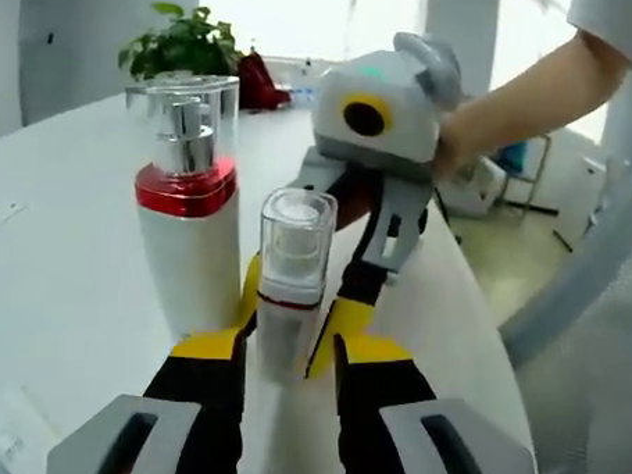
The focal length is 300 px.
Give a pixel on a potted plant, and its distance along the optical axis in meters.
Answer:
[181, 42], 0.590 meters

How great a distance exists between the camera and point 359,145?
16.5 cm

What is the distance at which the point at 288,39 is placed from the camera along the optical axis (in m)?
1.898

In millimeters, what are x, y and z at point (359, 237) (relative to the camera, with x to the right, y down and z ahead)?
(48, 0, 324)

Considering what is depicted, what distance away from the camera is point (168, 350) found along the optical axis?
174mm

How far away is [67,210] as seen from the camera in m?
0.276

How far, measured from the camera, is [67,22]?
1.472m

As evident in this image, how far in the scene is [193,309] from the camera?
0.131 metres

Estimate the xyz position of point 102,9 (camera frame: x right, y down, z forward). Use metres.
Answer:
(-1.902, -1.987, 1.492)

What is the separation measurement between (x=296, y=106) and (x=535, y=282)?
73.21 inches

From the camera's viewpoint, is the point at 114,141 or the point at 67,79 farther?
the point at 67,79

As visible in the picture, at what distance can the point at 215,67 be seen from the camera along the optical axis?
0.694 metres

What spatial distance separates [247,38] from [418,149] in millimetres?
2362

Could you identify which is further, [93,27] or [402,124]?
[93,27]

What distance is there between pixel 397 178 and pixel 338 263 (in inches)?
4.90

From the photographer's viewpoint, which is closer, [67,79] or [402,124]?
[402,124]

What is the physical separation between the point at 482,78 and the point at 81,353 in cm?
274.0

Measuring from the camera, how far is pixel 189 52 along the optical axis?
0.612 m
